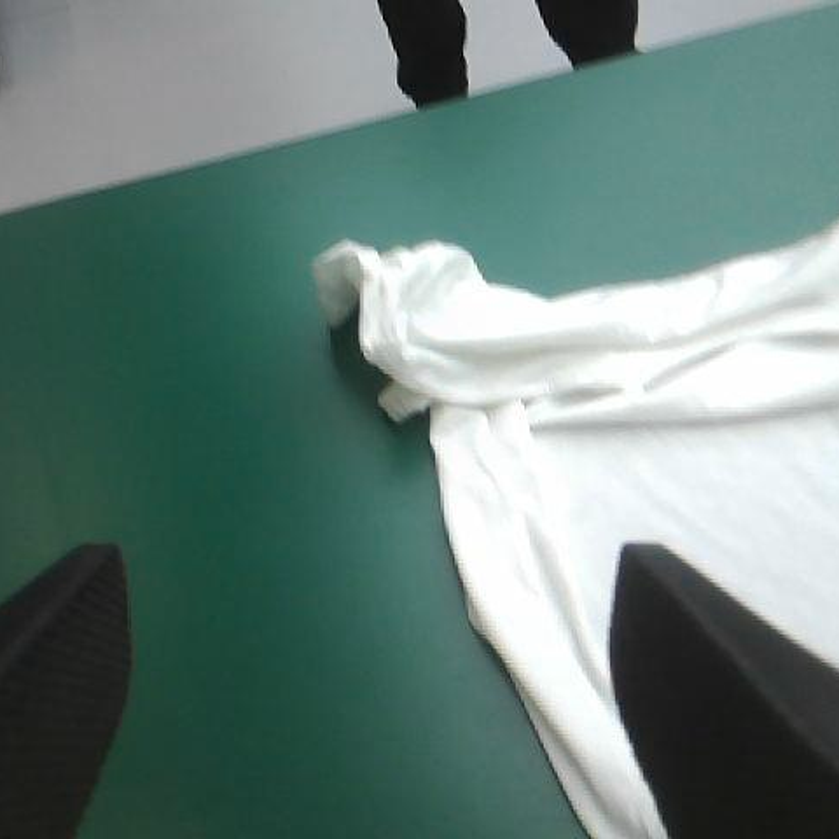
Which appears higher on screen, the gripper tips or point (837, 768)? the gripper tips
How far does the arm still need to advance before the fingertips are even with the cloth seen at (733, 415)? approximately 14.6 inches
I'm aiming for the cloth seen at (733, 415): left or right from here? right
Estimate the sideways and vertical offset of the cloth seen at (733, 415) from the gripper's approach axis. 8.6 inches to the right, 5.2 inches down
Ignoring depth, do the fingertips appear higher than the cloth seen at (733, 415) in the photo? no
